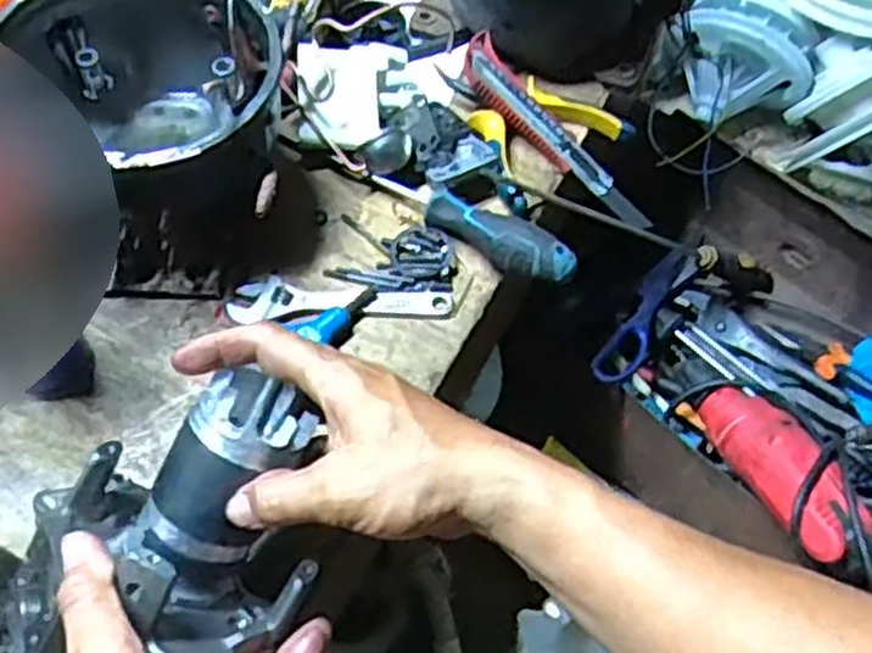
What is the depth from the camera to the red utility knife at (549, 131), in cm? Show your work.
Opposite edges: (464, 71), (652, 224)
Actual size across the line of sight ≈ 18.4 cm
Apparent size = √((652 - 464)² + (224 - 71)²) = 242 px
Focal length ≈ 900 px
Depth = focal length × actual size / apparent size = 900 × 18.4 / 242 = 68.4 cm
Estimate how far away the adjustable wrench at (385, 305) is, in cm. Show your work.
Opposite edges: (224, 303), (457, 297)
Actual size across the line of sight ≈ 15.6 cm
Apparent size = √((457 - 224)² + (303 - 297)²) = 233 px
Depth = focal length × actual size / apparent size = 900 × 15.6 / 233 = 60.3 cm
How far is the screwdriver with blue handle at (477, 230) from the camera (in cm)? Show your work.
Opposite edges: (372, 181), (577, 262)
Actual size across the line of sight ≈ 15.3 cm
Apparent size = √((577 - 372)² + (262 - 181)²) = 220 px
Depth = focal length × actual size / apparent size = 900 × 15.3 / 220 = 62.6 cm
